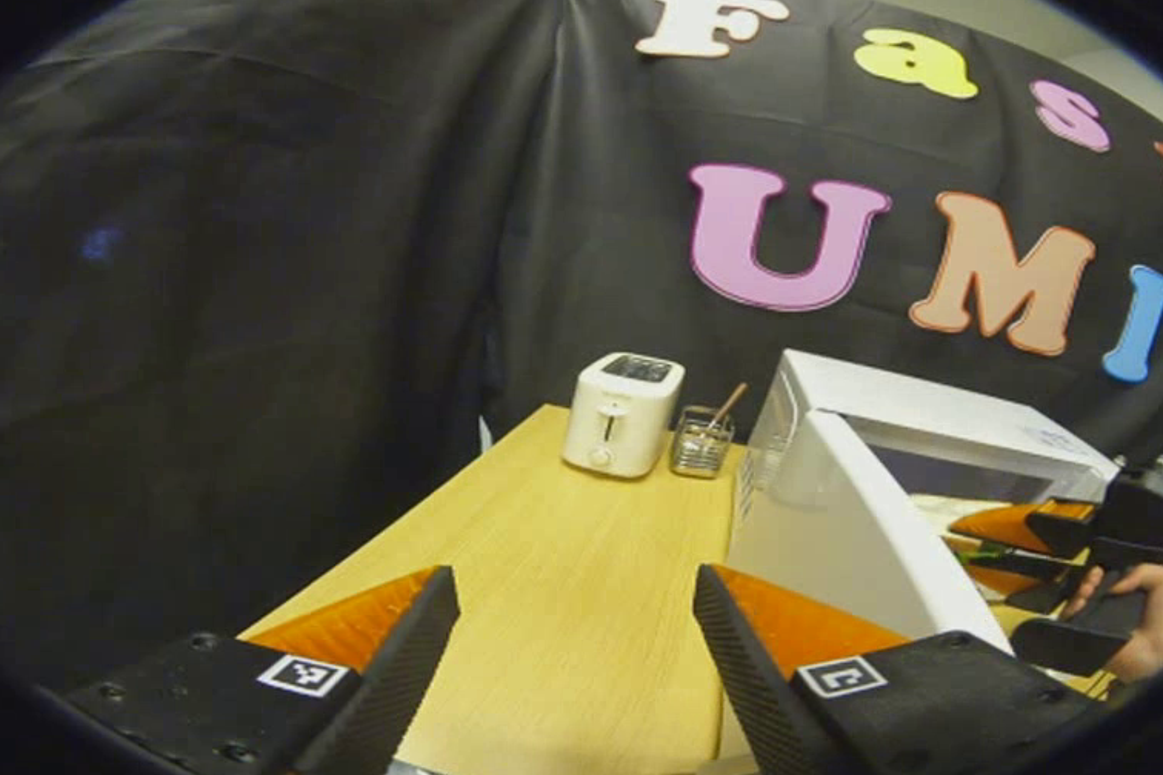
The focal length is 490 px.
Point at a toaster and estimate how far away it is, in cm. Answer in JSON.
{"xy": [619, 412], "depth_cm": 59.7}
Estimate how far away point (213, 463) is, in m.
0.382
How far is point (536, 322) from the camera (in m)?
0.815
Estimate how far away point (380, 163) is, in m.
0.479
